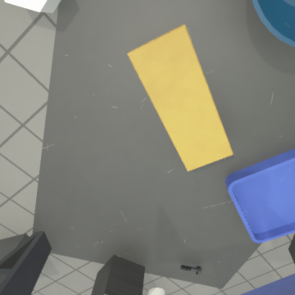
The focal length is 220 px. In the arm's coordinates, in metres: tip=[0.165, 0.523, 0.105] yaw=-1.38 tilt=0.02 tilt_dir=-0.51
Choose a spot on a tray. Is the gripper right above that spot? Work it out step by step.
Tray: at (278, 195)
Spot straight below the gripper: (170, 133)
Offset right in the picture ≈ 0.129 m
Offset up in the picture ≈ -0.093 m
Picture right, in the arm's axes = (cos(yaw), sin(yaw)) = (cos(-1.38), sin(-1.38)) = (0.190, -0.982)
Picture up, in the arm's axes = (-sin(yaw), cos(yaw)) = (0.982, 0.190)
Move = offset right * picture right + offset up * picture up = 0.129 * (0.190, -0.982) + (-0.093) * (0.982, 0.190) = (-0.067, -0.144) m
Goal = tip + move = (0.165, 0.523) + (-0.067, -0.144) = (0.098, 0.379) m
Distance to move = sqrt((-0.067)^2 + (-0.144)^2) = 0.159 m
Lined up (within 0.02 m)? 0.159 >= 0.02, so no
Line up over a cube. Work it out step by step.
Cube: at (119, 278)
Spot straight below the gripper: (170, 133)
Offset right in the picture ≈ -0.068 m
Offset up in the picture ≈ -0.214 m
Picture right, in the arm's axes = (cos(yaw), sin(yaw)) = (cos(-1.38), sin(-1.38)) = (0.190, -0.982)
Picture up, in the arm's axes = (-sin(yaw), cos(yaw)) = (0.982, 0.190)
Move = offset right * picture right + offset up * picture up = -0.068 * (0.190, -0.982) + (-0.214) * (0.982, 0.190) = (-0.223, 0.026) m
Goal = tip + move = (0.165, 0.523) + (-0.223, 0.026) = (-0.058, 0.549) m
Distance to move = sqrt((-0.223)^2 + 0.026^2) = 0.225 m
Lined up before the move (within 0.02 m)? 0.225 >= 0.02, so no
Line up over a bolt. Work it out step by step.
Bolt: at (193, 269)
Spot straight below the gripper: (170, 133)
Offset right in the picture ≈ 0.034 m
Offset up in the picture ≈ -0.231 m
Picture right, in the arm's axes = (cos(yaw), sin(yaw)) = (cos(-1.38), sin(-1.38)) = (0.190, -0.982)
Picture up, in the arm's axes = (-sin(yaw), cos(yaw)) = (0.982, 0.190)
Move = offset right * picture right + offset up * picture up = 0.034 * (0.190, -0.982) + (-0.231) * (0.982, 0.190) = (-0.220, -0.077) m
Goal = tip + move = (0.165, 0.523) + (-0.220, -0.077) = (-0.055, 0.446) m
Distance to move = sqrt((-0.220)^2 + (-0.077)^2) = 0.233 m
Lined up before the move (within 0.02 m)? 0.233 >= 0.02, so no
